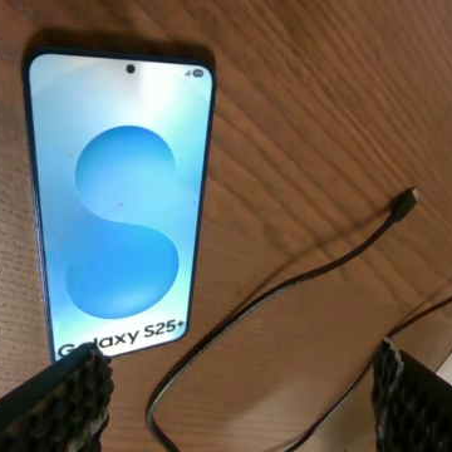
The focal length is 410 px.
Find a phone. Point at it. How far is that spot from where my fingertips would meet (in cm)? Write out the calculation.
Where the fingertips would meet: pixel (242, 370), depth ≈ 9.5 cm
Phone: pixel (119, 107), depth ≈ 16.3 cm
Ahead = object depth − fingertip depth = 16.3 − 9.5 = 6.8 cm
Right of the fingertips ≈ -5.0 cm
Down from the fingertips ≈ -8.2 cm
Distance = √(ahead² + right² + down²) = √(6.8² + (-5.0)² + (-8.2)²) = 11.8 cm
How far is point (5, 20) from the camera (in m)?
0.14
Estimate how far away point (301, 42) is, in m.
0.20
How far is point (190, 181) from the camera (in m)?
0.20
